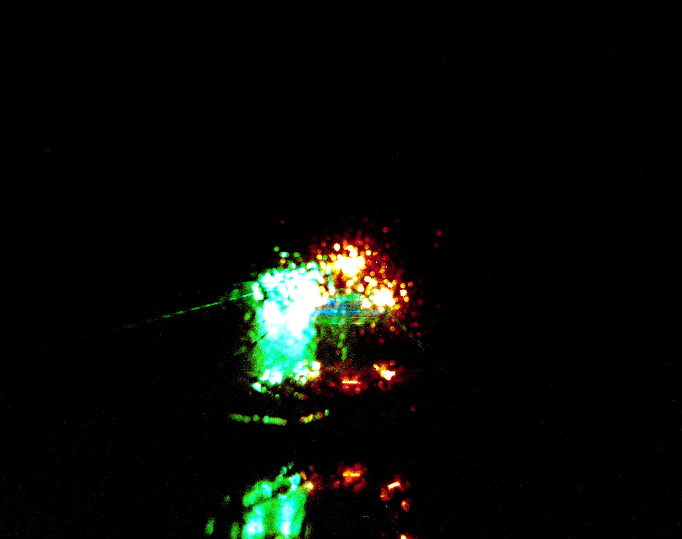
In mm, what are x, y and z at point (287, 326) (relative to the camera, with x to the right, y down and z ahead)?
(-1441, 1523, 7073)

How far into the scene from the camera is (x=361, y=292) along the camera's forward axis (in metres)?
5.40

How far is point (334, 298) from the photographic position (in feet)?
17.7

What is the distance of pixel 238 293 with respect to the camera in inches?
577

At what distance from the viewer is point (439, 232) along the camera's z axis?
2483 cm

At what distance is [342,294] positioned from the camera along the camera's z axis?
17.6ft

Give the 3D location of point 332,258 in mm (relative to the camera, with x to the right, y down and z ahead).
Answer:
(-188, -223, 5444)

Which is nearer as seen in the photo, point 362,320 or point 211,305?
point 362,320

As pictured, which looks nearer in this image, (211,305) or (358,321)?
(358,321)

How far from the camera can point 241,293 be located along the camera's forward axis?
1479 centimetres

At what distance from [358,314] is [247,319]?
434 centimetres

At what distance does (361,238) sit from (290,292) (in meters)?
10.5

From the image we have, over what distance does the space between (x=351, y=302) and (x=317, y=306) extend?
2.33 ft

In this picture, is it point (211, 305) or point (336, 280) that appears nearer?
point (336, 280)

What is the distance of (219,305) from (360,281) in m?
8.19

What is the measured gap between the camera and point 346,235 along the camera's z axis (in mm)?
5474

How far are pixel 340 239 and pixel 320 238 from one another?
0.43 m

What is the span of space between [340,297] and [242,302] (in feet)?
25.7

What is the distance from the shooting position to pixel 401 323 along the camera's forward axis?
729cm

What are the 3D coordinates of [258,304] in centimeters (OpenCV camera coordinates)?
(-350, 147, 1102)

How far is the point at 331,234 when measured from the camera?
17.7ft
